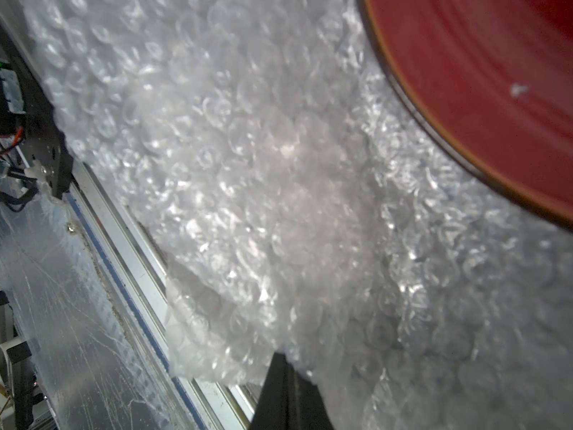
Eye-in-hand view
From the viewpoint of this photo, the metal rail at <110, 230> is 21.0 centimetres away.
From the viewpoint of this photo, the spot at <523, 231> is 6.0 centimetres away.
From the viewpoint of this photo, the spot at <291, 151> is 8.0 centimetres away.
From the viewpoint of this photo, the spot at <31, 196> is 30.2 centimetres away.
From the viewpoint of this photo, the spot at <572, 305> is 5.7 centimetres away.
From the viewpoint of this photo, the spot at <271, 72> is 7.6 centimetres away.
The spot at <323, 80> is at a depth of 7.6 centimetres.
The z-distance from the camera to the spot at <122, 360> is 23.8 centimetres.
